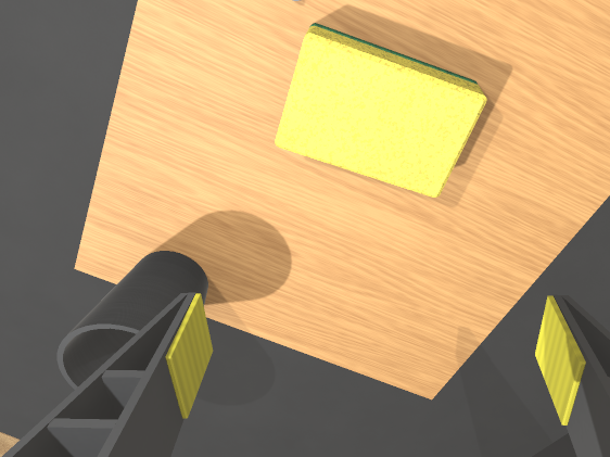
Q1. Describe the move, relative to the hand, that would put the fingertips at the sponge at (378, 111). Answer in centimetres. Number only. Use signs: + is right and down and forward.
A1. (0.3, -0.3, 14.1)

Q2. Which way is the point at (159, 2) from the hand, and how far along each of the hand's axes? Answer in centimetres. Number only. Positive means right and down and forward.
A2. (-10.2, -4.7, 16.8)

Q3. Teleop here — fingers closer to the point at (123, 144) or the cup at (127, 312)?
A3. cup at (127, 312)

